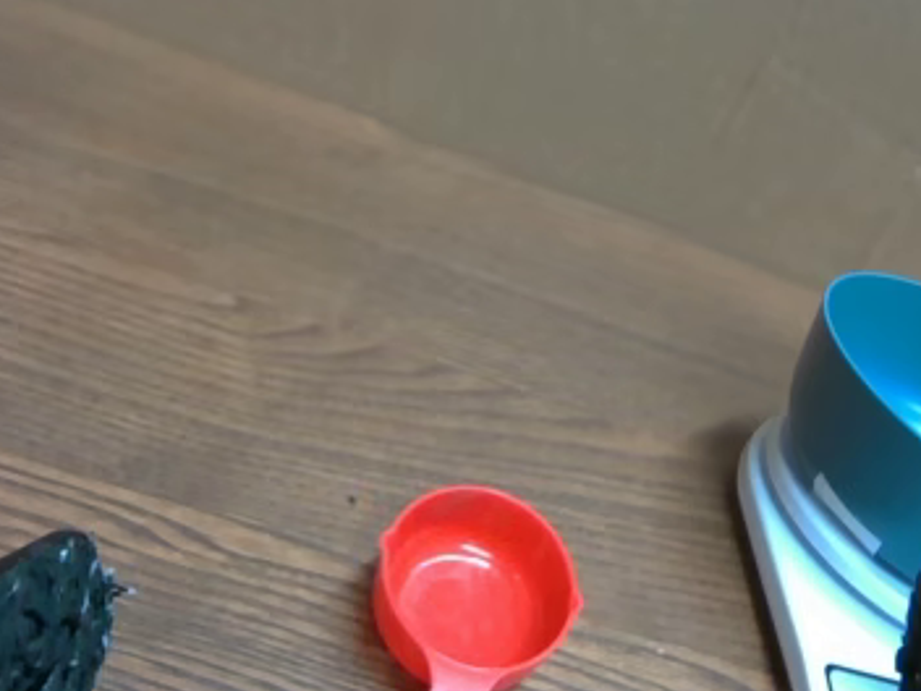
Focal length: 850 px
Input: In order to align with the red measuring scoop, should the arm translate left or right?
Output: left
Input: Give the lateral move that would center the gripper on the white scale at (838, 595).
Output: right by 12.5 centimeters
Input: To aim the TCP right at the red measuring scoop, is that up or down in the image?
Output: down
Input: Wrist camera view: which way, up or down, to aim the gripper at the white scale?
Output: down
